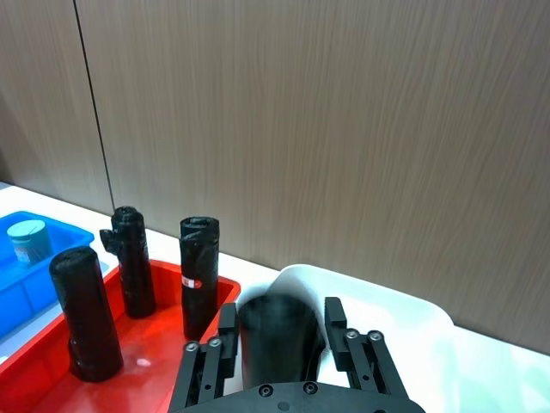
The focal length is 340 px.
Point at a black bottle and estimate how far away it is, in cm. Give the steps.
Position in the image: (199, 241)
Endpoints: (182, 278), (216, 278)
Size in pixels = 216 - 182 = 34 px
Real size ≈ 4.3 cm
Distance = focal length · real size / size in pixels = 340 · 4.3 / 34 = 43.0 cm
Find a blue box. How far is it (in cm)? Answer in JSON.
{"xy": [27, 292], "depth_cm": 45.2}
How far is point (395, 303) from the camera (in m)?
0.394
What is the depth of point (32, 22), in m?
0.588
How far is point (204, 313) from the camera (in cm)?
43.2
